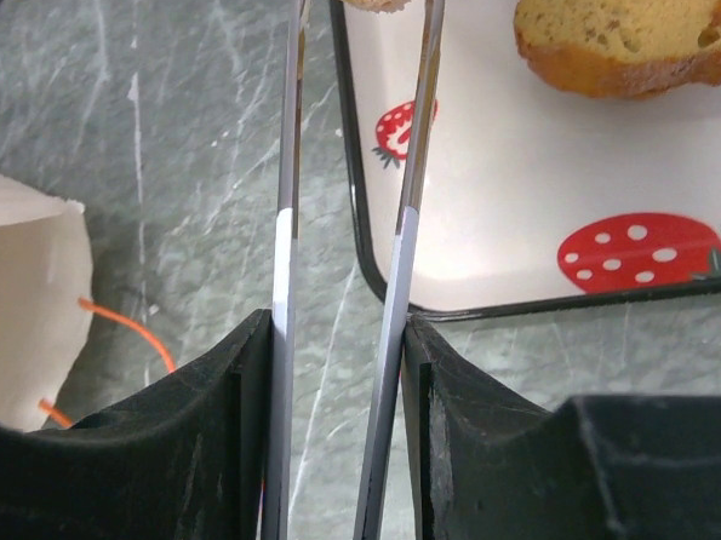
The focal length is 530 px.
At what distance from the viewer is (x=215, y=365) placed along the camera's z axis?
0.104m

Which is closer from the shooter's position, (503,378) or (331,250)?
(503,378)

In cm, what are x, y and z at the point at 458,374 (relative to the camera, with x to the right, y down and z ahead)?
(1.8, 1.9, 9.6)

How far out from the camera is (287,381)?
132 millimetres

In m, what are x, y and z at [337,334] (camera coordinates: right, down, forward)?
(-0.013, 0.037, 0.306)

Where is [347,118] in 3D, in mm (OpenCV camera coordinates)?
(-8, -85, 294)

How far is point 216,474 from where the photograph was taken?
0.270ft

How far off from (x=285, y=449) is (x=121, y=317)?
0.280m

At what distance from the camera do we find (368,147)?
294 mm

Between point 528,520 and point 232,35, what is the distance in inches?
14.52

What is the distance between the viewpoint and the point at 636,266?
9.36 inches

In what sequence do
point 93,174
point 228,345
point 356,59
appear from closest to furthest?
point 228,345, point 356,59, point 93,174

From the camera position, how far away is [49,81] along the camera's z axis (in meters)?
0.428

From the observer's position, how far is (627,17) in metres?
0.203

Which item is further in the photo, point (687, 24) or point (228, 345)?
point (687, 24)

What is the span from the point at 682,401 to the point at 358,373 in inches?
10.64

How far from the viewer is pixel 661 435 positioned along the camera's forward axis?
0.033m

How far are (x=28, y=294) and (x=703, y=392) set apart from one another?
460mm

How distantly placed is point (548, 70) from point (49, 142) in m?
0.388

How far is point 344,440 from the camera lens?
0.984 feet

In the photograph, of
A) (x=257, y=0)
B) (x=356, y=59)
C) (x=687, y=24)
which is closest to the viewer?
(x=687, y=24)

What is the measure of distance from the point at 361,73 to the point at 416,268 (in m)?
0.117

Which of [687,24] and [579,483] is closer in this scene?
[579,483]
